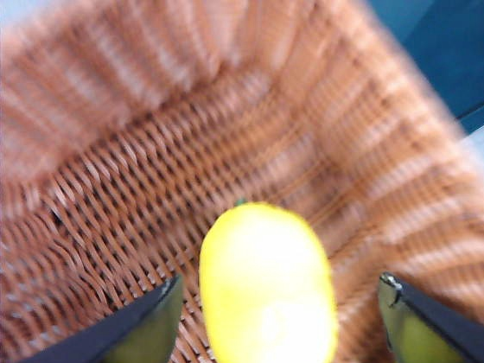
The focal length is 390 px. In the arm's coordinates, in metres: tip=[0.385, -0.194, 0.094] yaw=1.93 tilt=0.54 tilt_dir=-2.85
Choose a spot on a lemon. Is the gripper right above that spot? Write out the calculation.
Lemon: pixel (284, 261)
Going straight down, the gripper lands at: (277, 284)
Gap right in the image ≈ 0.003 m
Gap up in the image ≈ 0.010 m
Image right, in the arm's axes = (cos(yaw), sin(yaw)) = (cos(1.93), sin(1.93)) = (-0.352, 0.936)
Image up, in the arm's axes = (-sin(yaw), cos(yaw)) = (-0.936, -0.352)
Move = gap right · image right + gap up · image up = 0.003 · (-0.352, 0.936) + 0.010 · (-0.936, -0.352) = (-0.010, -0.001) m
Target = tip + move = (0.385, -0.194) + (-0.010, -0.001) = (0.375, -0.195) m
Distance to move = √((-0.010)² + (-0.001)²) = 0.010 m
Lined up (within 0.02 m)? 0.010 < 0.02, so yes
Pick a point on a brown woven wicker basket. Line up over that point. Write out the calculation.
Brown woven wicker basket: pixel (151, 112)
Going straight down, the gripper lands at: (277, 284)
Gap right in the image ≈ -0.065 m
Gap up in the image ≈ 0.091 m
Image right, in the arm's axes = (cos(yaw), sin(yaw)) = (cos(1.93), sin(1.93)) = (-0.352, 0.936)
Image up, in the arm's axes = (-sin(yaw), cos(yaw)) = (-0.936, -0.352)
Move = gap right · image right + gap up · image up = -0.065 · (-0.352, 0.936) + 0.091 · (-0.936, -0.352) = (-0.062, -0.093) m
Target = tip + move = (0.385, -0.194) + (-0.062, -0.093) = (0.323, -0.287) m
Distance to move = √((-0.062)² + (-0.093)²) = 0.112 m
Lined up before moving (within 0.02 m)? 0.112 ≥ 0.02, so no
